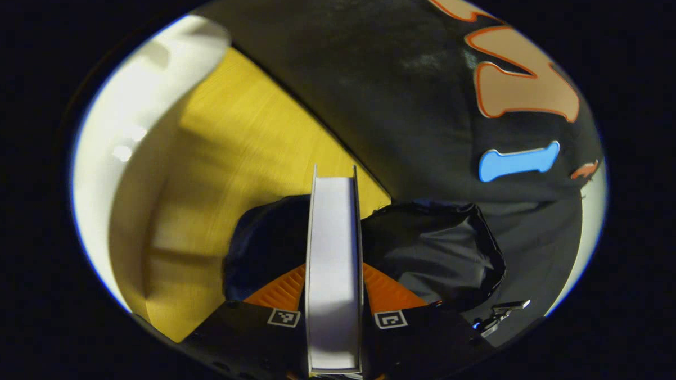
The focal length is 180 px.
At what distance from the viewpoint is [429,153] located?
39.7 cm

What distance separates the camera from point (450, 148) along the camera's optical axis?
355 millimetres

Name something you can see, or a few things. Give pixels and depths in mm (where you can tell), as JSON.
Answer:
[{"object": "yellow table", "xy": [243, 148]}, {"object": "book", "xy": [334, 249], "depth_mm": 106}, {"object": "blue schoolbag", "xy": [429, 255]}, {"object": "white bookshelf", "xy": [124, 121]}]

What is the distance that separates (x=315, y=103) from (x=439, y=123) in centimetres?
25.4

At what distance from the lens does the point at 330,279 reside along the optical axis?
9.4cm

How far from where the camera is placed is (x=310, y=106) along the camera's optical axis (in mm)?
339

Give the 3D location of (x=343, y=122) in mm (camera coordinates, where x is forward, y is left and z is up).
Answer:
(367, -12, 166)

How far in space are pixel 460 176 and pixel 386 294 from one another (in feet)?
1.70

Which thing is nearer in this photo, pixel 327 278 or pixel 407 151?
pixel 327 278

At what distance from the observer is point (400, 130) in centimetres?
34.9

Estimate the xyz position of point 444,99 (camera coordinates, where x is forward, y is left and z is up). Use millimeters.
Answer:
(234, -184, 177)

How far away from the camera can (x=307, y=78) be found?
260 millimetres

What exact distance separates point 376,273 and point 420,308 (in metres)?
0.05

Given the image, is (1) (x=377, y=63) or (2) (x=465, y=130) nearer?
(1) (x=377, y=63)

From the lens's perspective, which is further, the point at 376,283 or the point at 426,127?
the point at 426,127

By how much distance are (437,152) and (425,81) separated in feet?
0.72

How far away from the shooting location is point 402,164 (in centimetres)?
47.5

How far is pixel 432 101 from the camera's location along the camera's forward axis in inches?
9.73
